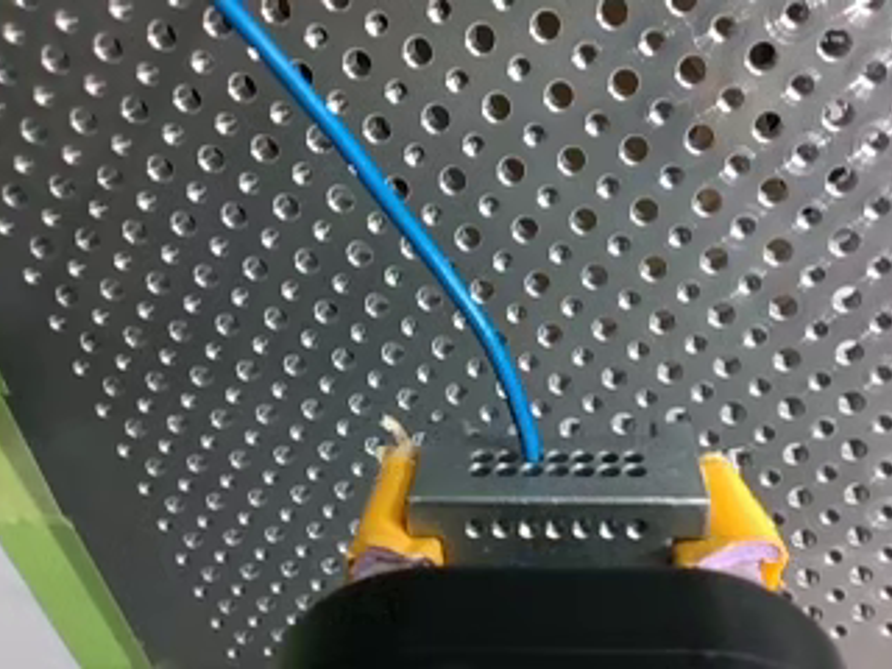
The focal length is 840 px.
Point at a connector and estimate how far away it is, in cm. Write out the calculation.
Pixel: (558, 508)
Opposite edges: (410, 504), (706, 496)
Apparent size = sqrt((706 - 410)^2 + (504 - 496)^2) = 296 px
Physical size ≈ 4.3 cm
Depth = focal length * physical size / apparent size = 840 * 4.3 / 296 = 12.2 cm
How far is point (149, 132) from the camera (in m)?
0.281
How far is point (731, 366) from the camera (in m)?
0.296
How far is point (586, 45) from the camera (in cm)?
25.0
